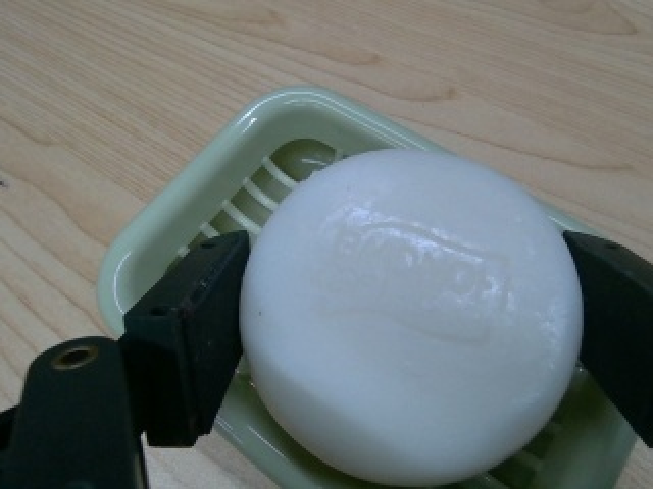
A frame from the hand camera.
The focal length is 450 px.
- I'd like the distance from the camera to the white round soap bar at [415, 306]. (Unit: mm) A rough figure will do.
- 71 millimeters
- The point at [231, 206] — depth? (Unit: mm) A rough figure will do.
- 129 millimeters
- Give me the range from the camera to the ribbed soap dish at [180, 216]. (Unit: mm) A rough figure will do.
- 120 millimeters
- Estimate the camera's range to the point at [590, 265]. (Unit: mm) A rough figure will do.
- 78 millimeters
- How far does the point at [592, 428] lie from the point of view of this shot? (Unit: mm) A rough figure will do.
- 79 millimeters
